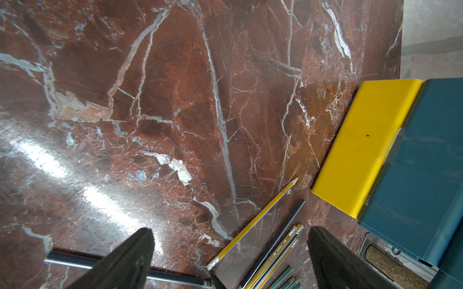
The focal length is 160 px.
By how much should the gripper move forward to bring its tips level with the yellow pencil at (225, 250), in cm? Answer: ~7.6 centimetres
